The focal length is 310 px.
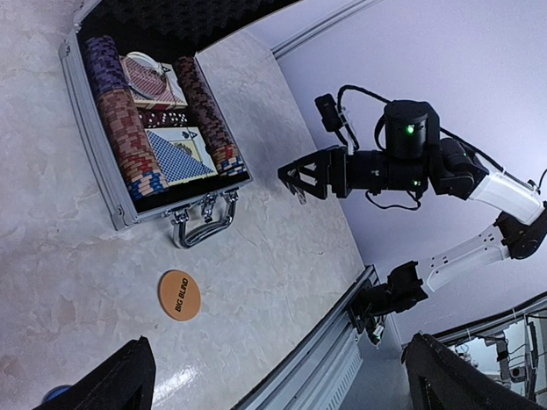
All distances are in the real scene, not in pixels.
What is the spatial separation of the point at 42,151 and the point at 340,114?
0.365 m

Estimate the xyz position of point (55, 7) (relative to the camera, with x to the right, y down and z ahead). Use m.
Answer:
(-0.252, -0.228, 0.244)

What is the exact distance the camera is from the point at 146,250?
265mm

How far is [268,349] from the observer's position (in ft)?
1.132

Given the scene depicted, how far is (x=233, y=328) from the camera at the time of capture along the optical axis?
0.316 m

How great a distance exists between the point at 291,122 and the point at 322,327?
0.486 metres

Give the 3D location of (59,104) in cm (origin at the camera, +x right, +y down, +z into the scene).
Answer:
(-19.8, -9.3, 22.9)

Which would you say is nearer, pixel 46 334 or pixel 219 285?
pixel 46 334

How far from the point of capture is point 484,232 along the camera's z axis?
508mm

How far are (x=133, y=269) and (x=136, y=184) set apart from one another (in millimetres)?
73

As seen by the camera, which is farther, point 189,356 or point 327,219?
point 327,219

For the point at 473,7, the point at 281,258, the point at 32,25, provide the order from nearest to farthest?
the point at 32,25 < the point at 281,258 < the point at 473,7

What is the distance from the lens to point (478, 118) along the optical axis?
2.256 feet

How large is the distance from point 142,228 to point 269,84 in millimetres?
565

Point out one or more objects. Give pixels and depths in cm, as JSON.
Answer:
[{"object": "pale disc", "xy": [140, 61], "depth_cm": 29.9}, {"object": "case handle", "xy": [203, 224], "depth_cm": 34.3}]

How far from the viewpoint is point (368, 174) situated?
0.414 m

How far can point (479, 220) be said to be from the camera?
701 millimetres

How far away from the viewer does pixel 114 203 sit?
0.239 metres
